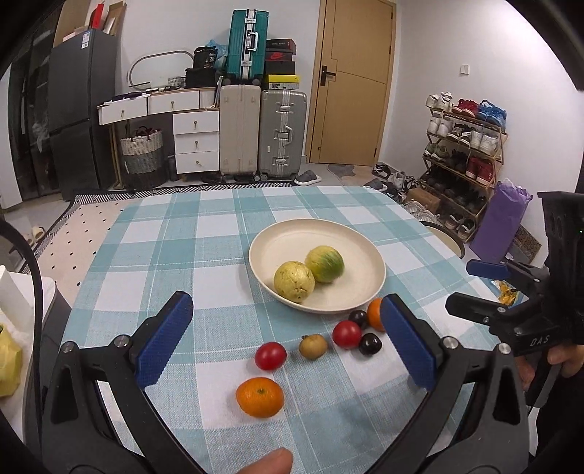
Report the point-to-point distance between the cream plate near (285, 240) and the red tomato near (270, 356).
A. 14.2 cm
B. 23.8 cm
B
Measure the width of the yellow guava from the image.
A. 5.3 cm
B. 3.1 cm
A
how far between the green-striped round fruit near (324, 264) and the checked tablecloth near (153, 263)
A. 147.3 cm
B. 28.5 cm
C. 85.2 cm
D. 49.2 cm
B
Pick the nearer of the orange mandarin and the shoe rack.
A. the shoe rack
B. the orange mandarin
B
